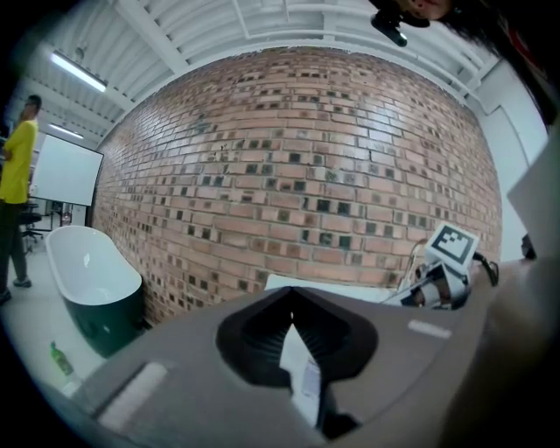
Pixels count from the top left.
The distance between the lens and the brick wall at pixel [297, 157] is 49 cm.
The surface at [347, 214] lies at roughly 46 cm from the camera.
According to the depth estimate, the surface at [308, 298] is 7 cm from the camera.
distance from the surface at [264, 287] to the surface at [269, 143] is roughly 59 cm
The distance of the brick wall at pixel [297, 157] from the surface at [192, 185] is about 51 cm.
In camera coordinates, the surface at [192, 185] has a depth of 55 cm.
